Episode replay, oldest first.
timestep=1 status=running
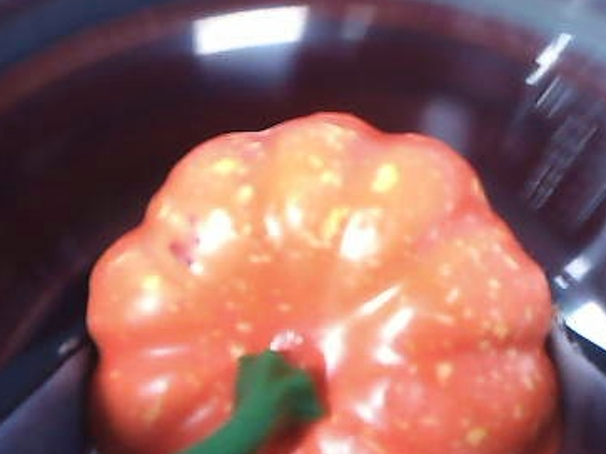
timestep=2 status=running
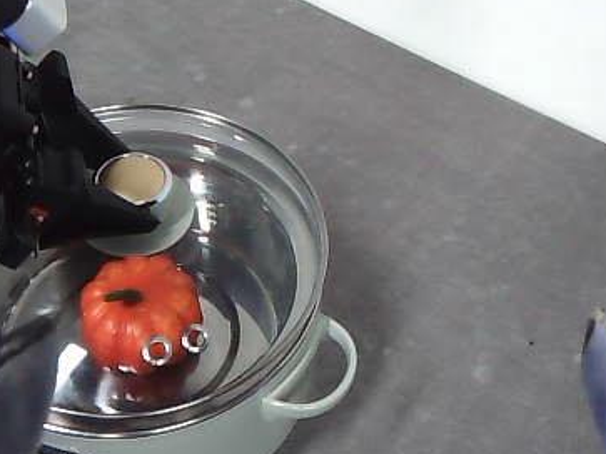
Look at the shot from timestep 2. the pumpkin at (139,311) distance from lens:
19.2 in.
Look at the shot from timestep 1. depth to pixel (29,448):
4.2 in.
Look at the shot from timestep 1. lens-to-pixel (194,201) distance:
4.9 in.
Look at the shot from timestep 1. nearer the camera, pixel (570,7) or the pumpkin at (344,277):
The pumpkin at (344,277).
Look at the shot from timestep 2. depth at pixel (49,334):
5.0 in.
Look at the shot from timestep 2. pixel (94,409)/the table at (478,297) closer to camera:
Pixel (94,409).
